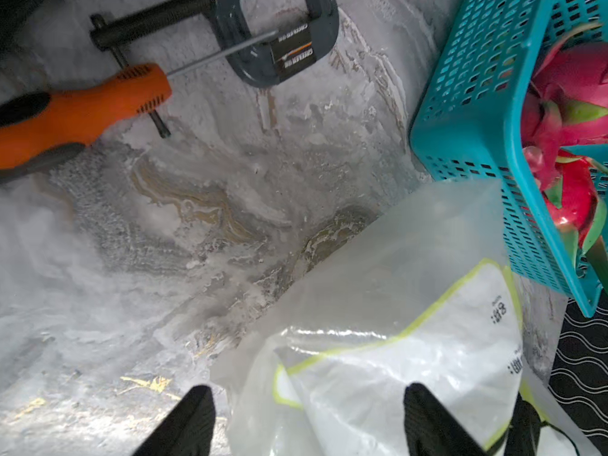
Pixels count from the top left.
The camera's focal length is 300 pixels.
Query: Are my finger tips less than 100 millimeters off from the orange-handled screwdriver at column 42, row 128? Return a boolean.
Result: False
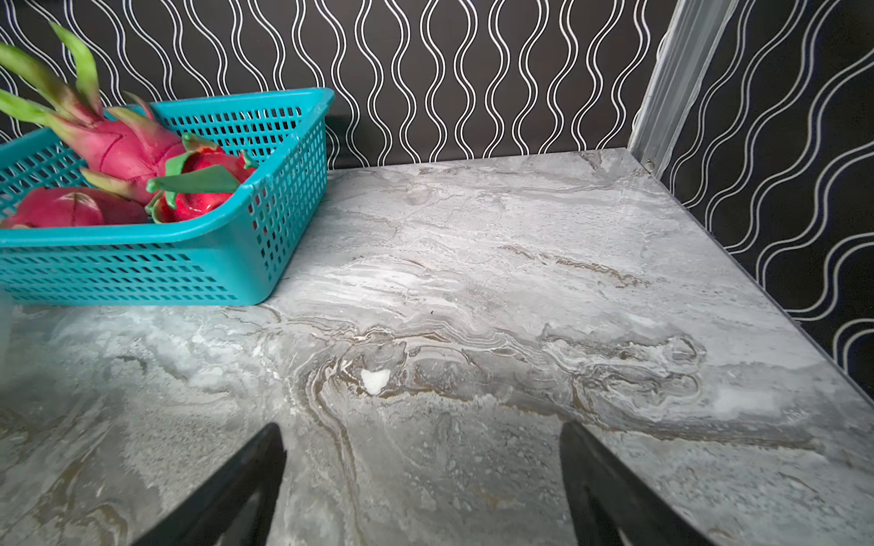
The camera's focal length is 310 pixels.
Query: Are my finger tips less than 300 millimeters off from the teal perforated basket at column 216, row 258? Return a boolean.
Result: True
